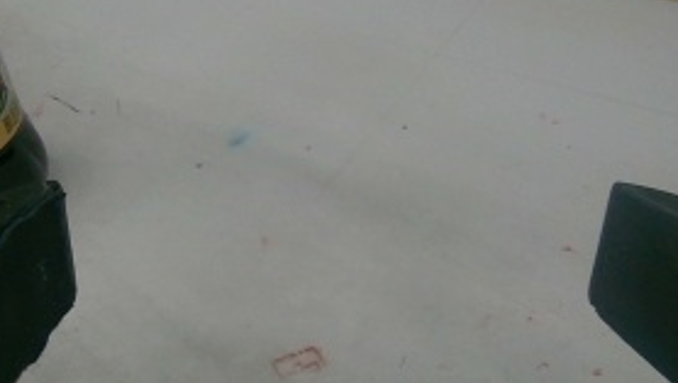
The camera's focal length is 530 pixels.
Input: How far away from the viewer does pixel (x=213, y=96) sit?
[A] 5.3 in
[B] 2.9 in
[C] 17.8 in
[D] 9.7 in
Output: [D]
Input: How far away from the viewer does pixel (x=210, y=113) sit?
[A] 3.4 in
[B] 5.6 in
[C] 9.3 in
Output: [C]
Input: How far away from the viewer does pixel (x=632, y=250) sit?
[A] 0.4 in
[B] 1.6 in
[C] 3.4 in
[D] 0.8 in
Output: [C]
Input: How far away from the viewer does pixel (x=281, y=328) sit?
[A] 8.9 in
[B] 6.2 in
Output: [B]
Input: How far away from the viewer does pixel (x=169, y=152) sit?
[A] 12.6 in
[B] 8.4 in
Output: [B]
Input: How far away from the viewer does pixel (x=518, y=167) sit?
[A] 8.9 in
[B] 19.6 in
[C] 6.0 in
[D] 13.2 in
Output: [A]
